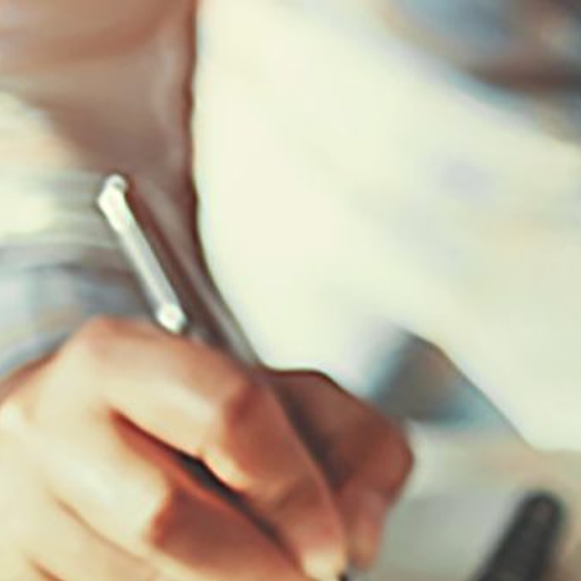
### How long is the pen clip @ <142, 256> at its longest point in cm? No need to be exact. Answer in a sentence.
That's around 4 centimetres.

